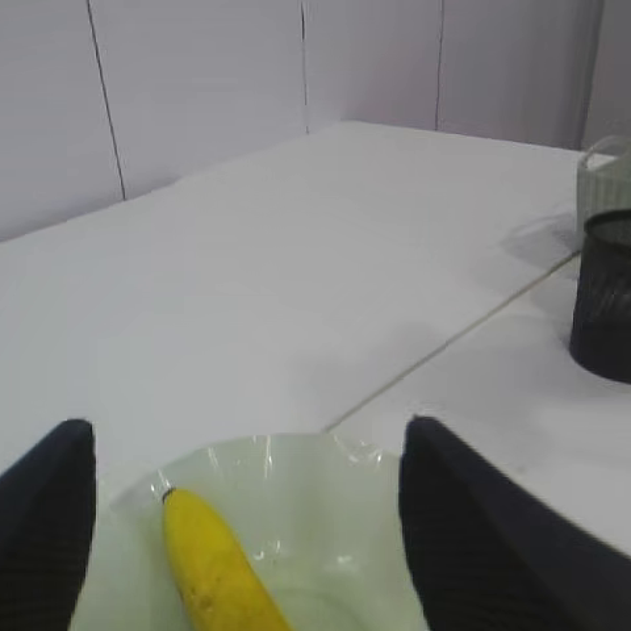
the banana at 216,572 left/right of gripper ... left
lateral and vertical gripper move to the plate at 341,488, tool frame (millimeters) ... right: 55; down: 161
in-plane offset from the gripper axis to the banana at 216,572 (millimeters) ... left: 13; down: 163
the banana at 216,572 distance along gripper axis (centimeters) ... 14.1
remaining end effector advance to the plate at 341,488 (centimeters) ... 20.1
